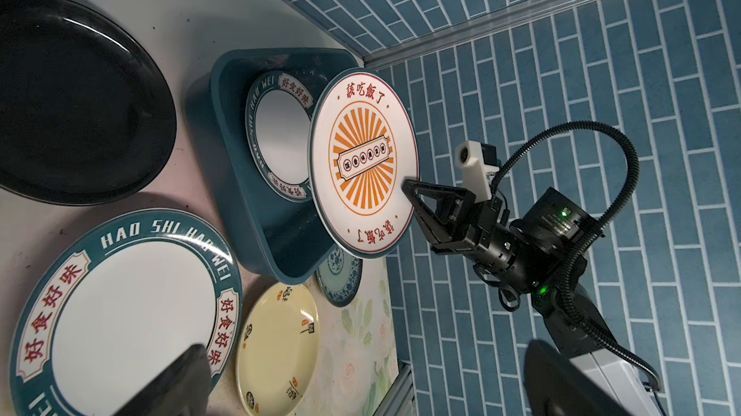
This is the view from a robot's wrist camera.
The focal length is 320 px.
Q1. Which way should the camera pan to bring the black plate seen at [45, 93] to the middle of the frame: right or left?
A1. left

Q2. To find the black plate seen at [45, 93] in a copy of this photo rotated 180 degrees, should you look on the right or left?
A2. right

